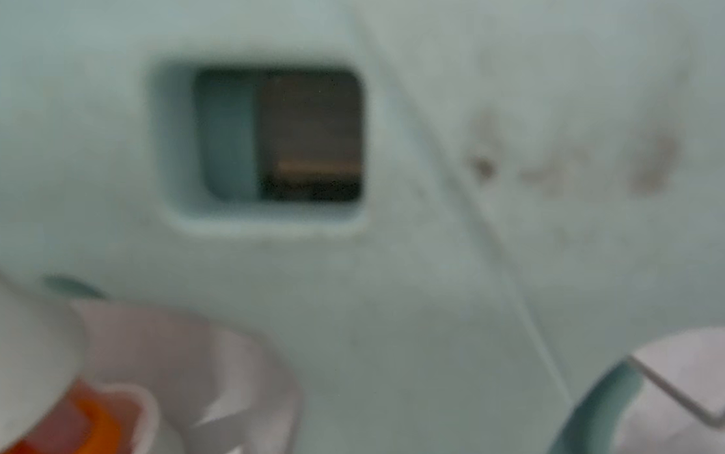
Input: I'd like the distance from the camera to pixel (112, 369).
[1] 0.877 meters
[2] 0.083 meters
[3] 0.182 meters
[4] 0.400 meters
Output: 2
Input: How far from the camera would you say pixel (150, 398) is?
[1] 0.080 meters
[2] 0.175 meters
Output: 1
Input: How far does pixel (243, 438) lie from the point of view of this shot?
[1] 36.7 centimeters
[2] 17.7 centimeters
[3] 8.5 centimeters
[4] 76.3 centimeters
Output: 3
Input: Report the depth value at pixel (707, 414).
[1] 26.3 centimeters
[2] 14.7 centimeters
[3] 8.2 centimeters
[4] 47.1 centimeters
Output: 3
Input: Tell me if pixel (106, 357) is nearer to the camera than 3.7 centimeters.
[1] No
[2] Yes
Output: 1
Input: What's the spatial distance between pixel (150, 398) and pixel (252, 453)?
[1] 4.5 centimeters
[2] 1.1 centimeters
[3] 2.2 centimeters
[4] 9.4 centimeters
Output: 3
